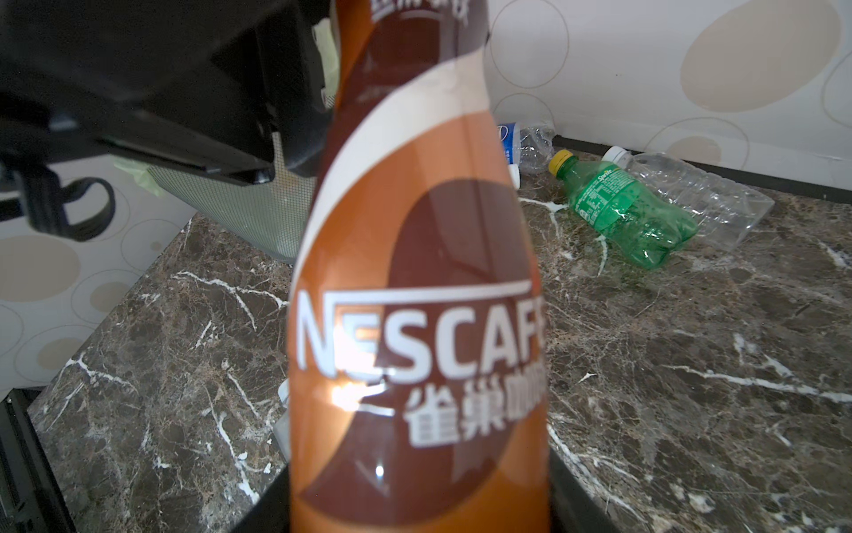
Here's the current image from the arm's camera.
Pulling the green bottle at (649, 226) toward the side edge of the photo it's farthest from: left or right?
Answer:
left
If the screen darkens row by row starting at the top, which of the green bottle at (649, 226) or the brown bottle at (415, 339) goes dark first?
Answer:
the green bottle
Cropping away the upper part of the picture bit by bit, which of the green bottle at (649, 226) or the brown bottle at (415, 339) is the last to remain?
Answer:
the brown bottle
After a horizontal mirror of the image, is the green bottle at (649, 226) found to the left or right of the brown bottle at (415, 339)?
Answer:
left
